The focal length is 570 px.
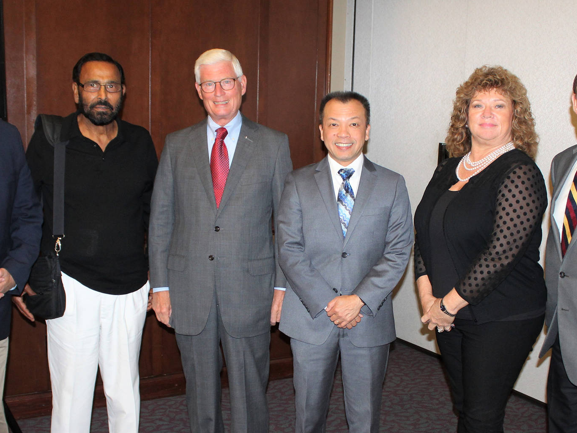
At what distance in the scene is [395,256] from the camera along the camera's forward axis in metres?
2.42

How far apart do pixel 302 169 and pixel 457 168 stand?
671 mm

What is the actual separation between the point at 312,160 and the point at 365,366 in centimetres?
208

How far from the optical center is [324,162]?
8.39 ft

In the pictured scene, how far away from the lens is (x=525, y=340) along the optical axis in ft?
7.13

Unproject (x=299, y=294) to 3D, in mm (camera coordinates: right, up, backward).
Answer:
(45, -334, -2437)

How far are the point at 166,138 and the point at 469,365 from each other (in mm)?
1692

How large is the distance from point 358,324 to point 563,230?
89 cm

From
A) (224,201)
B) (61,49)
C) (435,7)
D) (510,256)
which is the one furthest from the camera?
(435,7)

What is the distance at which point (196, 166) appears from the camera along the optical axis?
263 cm

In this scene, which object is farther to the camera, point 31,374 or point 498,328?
point 31,374

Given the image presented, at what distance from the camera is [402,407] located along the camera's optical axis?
3.59 m

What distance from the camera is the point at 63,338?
2573mm

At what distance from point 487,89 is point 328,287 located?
3.35ft

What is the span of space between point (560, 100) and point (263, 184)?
201 cm

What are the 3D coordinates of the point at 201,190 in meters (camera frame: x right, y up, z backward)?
(-0.40, 0.12, -2.61)

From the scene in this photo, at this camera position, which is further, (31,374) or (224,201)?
(31,374)

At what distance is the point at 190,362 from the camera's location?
2660mm

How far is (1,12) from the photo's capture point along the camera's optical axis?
281 cm

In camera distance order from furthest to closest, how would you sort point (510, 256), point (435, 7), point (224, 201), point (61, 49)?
point (435, 7) > point (61, 49) > point (224, 201) > point (510, 256)

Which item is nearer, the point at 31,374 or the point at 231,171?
the point at 231,171

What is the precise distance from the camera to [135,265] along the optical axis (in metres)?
2.69

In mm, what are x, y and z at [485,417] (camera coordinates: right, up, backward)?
(755, -772, -2189)
